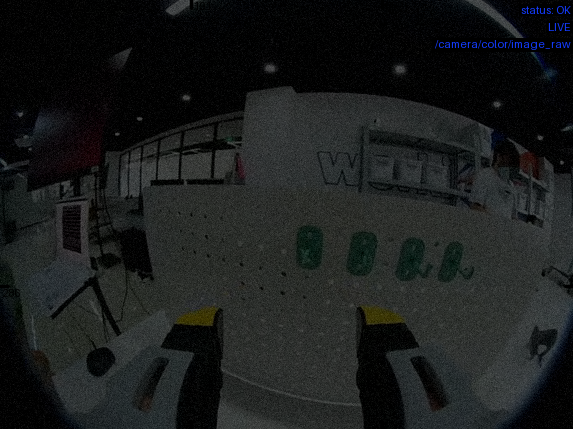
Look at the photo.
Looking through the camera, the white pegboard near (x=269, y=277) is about 20.4cm away.
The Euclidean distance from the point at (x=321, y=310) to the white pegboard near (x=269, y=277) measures 7.0cm.
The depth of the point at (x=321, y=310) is 19.2cm.
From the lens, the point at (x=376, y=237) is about 16.1cm away.
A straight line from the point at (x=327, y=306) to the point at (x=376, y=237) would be 9.2cm long.
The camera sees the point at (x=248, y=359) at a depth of 25.1cm.
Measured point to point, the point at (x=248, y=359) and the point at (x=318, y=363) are 12.1cm apart.
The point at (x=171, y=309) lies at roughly 29.4cm from the camera.
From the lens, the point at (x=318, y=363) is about 21.0cm away.
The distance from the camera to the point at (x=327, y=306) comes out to 18.9cm.
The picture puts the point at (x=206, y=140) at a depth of 349.0cm.
